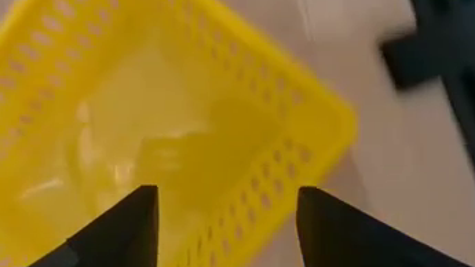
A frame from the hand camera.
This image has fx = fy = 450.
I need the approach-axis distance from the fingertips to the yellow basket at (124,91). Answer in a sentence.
Depth-wise, along the approach, the yellow basket at (124,91) lies in front of the fingers by 101 mm.
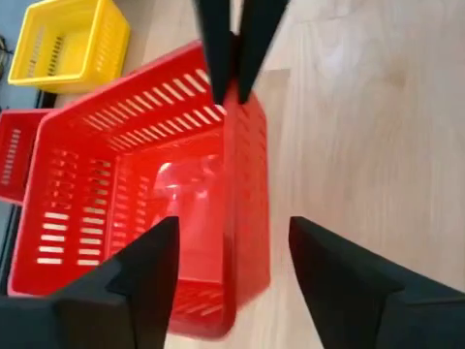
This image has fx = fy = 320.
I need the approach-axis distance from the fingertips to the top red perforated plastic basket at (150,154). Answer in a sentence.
Depth-wise, along the approach, the top red perforated plastic basket at (150,154) lies in front of the fingers by 119 mm.
